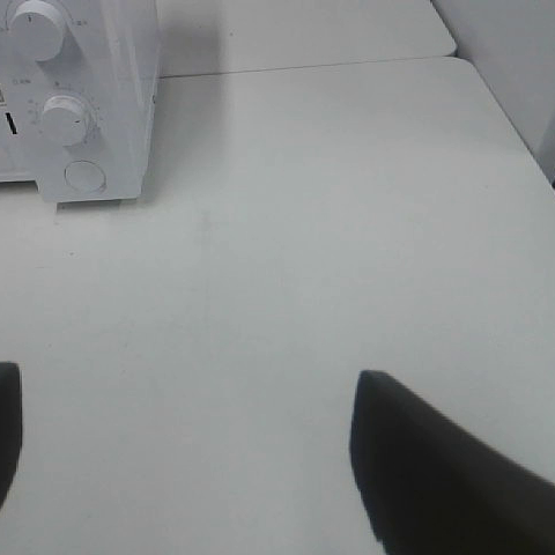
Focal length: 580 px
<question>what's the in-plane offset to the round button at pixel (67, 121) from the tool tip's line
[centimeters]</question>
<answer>left: 9.0; up: 0.9</answer>
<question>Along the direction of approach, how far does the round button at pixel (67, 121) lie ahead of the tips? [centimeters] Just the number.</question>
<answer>35.7</answer>
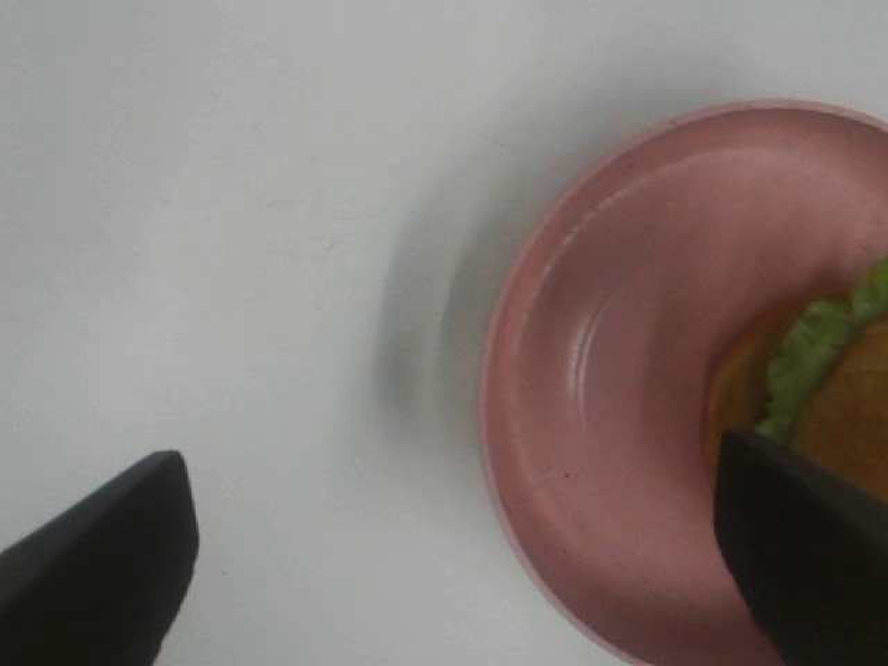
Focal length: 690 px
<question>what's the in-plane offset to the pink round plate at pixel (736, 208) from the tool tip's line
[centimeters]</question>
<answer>right: 10.7; up: 1.6</answer>
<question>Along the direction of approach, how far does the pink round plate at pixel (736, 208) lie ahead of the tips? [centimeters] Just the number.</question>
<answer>14.2</answer>
